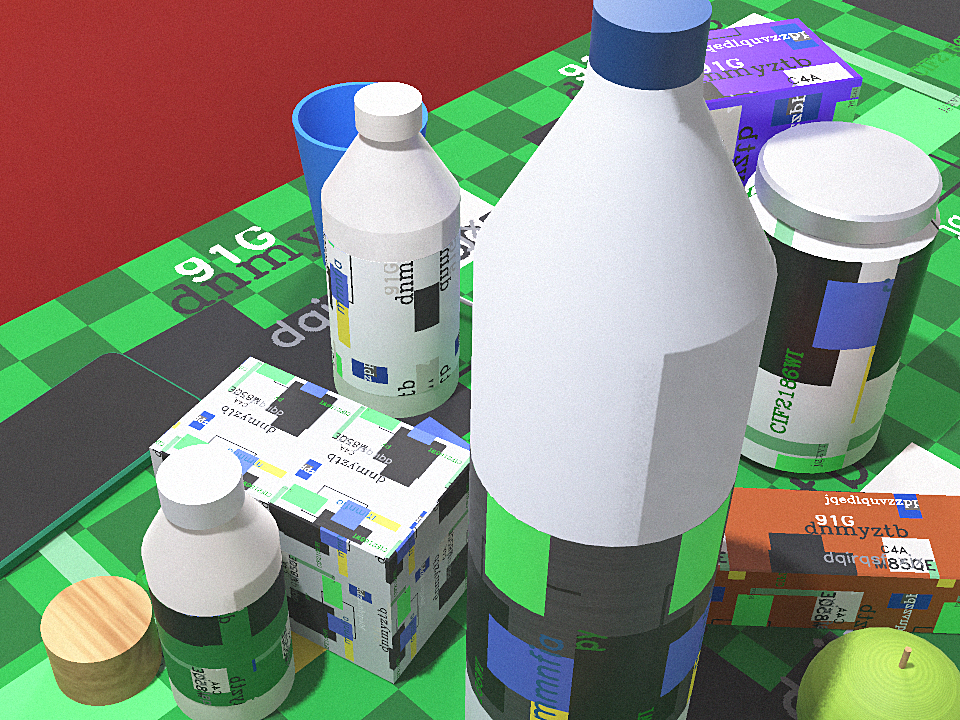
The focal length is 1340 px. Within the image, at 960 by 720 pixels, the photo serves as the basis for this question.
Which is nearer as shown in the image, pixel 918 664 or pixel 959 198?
pixel 918 664

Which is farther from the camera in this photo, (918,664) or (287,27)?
(287,27)

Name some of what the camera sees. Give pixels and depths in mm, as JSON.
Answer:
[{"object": "box", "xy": [344, 509], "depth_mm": 520}]

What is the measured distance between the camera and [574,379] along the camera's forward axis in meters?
0.366

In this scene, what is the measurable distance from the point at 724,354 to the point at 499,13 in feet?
3.097

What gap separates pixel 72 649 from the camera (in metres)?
0.527

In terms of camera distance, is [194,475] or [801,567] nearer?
[194,475]

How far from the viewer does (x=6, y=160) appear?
935mm

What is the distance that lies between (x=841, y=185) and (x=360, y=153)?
210 mm

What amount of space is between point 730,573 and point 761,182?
167 millimetres

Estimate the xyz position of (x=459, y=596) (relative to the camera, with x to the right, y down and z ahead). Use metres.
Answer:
(-0.009, 0.104, 0.585)

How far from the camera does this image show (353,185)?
1.967ft

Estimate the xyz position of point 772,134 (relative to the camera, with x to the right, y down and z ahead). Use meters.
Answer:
(0.134, -0.103, 0.610)

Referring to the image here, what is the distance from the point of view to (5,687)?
54.7 centimetres

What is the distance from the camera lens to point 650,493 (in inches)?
15.46

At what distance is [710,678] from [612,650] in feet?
0.437

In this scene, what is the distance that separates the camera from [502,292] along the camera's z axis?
0.370m

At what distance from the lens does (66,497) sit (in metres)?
0.617
